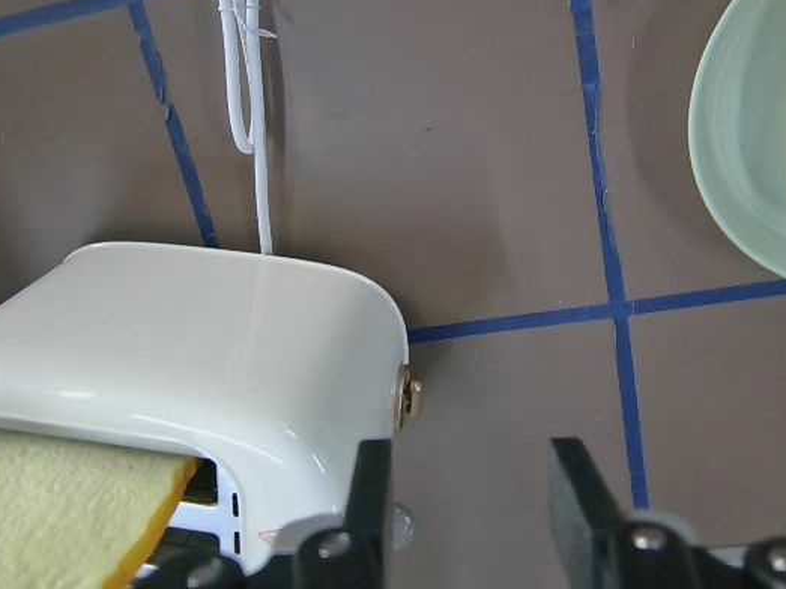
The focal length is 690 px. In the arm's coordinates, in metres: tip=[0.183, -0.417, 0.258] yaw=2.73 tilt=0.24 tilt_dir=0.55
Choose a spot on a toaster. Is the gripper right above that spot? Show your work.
Toaster: pixel (256, 364)
Where the gripper would land: (500, 200)
Error right in the picture ≈ -0.110 m
Error up in the picture ≈ -0.050 m
Picture right, in the arm's axes = (cos(yaw), sin(yaw)) = (cos(2.73), sin(2.73)) = (-0.916, 0.400)
Picture up, in the arm's axes = (-sin(yaw), cos(yaw)) = (-0.400, -0.916)
Move = error right × picture right + error up × picture up = -0.110 × (-0.916, 0.400) + (-0.050) × (-0.400, -0.916) = (0.121, 0.002) m
Goal = tip + move = (0.183, -0.417) + (0.121, 0.002) = (0.304, -0.415) m
Distance to move = √(0.121² + 0.002²) = 0.121 m
Lined up (within 0.02 m)? 0.121 ≥ 0.02, so no
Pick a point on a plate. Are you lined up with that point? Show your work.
Plate: pixel (753, 74)
Where the gripper would land: (500, 200)
Error right in the picture ≈ 0.129 m
Error up in the picture ≈ 0.073 m
Picture right, in the arm's axes = (cos(yaw), sin(yaw)) = (cos(2.73), sin(2.73)) = (-0.916, 0.400)
Picture up, in the arm's axes = (-sin(yaw), cos(yaw)) = (-0.400, -0.916)
Move = error right × picture right + error up × picture up = 0.129 × (-0.916, 0.400) + 0.073 × (-0.400, -0.916) = (-0.147, -0.015) m
Goal = tip + move = (0.183, -0.417) + (-0.147, -0.015) = (0.036, -0.432) m
Distance to move = √((-0.147)² + (-0.015)²) = 0.148 m
Lined up (within 0.02 m)? 0.148 ≥ 0.02, so no
